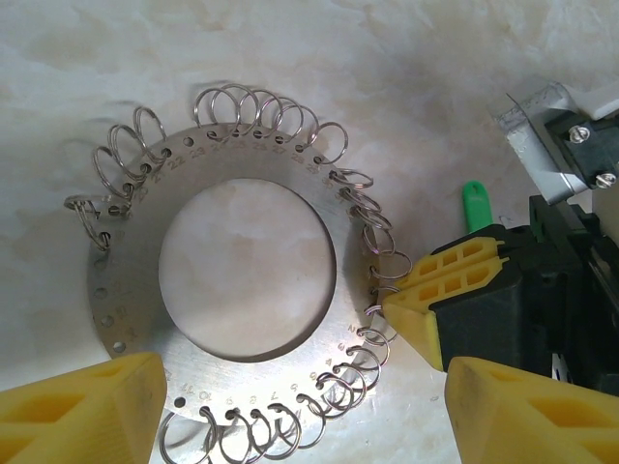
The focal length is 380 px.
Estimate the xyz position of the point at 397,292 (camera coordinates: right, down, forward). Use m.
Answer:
(0.049, 0.029, 0.196)

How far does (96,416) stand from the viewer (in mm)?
66

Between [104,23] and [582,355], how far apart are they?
0.781ft

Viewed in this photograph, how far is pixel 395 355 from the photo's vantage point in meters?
0.212

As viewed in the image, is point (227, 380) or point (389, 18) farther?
point (389, 18)

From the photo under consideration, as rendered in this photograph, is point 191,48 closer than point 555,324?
No

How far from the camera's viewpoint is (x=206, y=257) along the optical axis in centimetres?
17.3

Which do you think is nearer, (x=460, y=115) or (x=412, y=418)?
(x=412, y=418)

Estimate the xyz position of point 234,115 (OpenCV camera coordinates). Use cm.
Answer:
(-3.4, -5.9, 18.7)

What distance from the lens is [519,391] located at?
0.238ft

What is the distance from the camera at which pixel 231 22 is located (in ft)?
0.630

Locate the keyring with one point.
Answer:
(124, 291)

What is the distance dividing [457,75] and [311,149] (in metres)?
0.135

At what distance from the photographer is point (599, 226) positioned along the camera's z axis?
0.162 metres

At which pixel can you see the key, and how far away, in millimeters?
[474,205], 248 millimeters

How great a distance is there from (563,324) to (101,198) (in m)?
0.194

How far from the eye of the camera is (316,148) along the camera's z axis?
0.674 feet

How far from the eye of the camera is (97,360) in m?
0.150

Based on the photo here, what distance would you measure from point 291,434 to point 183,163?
0.450 feet
